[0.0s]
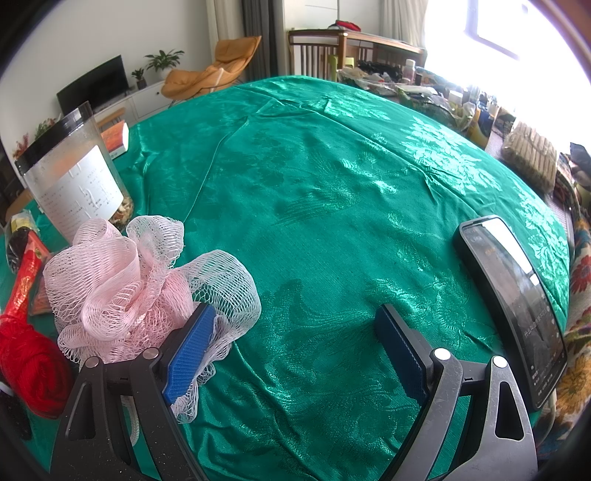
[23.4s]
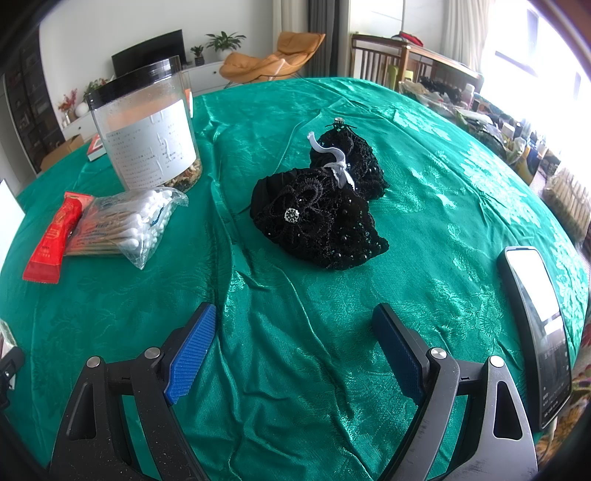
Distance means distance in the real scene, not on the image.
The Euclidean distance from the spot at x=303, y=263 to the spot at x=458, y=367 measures 11cm.
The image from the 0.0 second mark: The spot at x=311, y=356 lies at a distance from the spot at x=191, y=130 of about 34cm.
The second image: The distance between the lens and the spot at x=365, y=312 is 12cm.
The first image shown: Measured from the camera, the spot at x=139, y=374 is 5cm away.
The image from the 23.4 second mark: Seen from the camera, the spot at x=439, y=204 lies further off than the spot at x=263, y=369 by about 7cm.
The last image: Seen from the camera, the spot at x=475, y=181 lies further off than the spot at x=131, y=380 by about 15cm.
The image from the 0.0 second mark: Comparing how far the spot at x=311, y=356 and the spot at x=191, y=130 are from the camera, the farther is the spot at x=191, y=130.
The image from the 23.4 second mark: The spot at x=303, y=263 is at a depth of 14cm.
